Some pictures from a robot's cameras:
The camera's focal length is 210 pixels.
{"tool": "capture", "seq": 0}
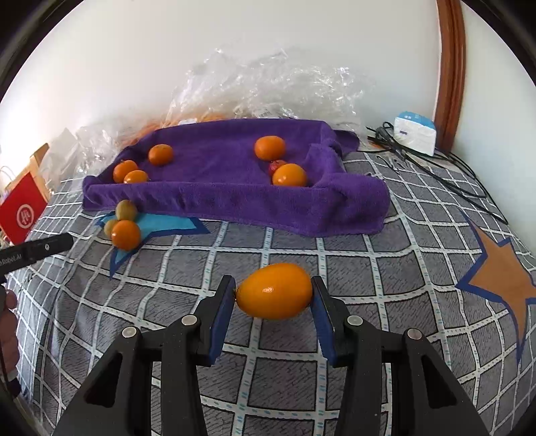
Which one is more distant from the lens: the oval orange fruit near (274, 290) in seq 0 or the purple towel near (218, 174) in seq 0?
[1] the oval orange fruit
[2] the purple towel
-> 2
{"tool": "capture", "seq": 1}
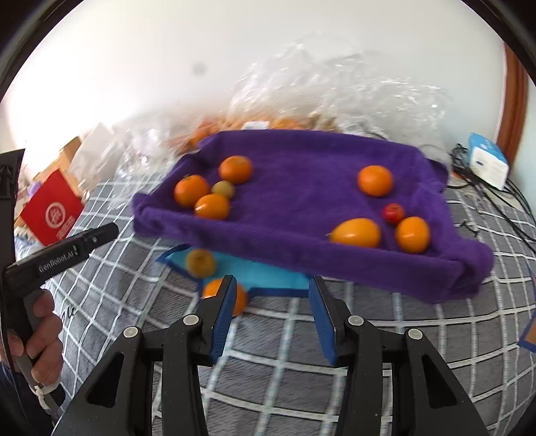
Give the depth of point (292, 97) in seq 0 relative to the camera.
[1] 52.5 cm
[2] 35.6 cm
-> 2
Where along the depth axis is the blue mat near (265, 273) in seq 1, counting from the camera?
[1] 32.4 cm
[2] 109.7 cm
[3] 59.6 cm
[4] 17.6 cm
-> 4
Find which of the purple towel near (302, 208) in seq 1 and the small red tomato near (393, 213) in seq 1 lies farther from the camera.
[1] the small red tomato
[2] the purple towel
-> 2
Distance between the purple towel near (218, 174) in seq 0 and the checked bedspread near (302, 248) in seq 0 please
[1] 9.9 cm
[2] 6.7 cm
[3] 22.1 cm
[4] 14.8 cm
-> 4
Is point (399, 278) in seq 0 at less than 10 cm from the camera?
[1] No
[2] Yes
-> 1
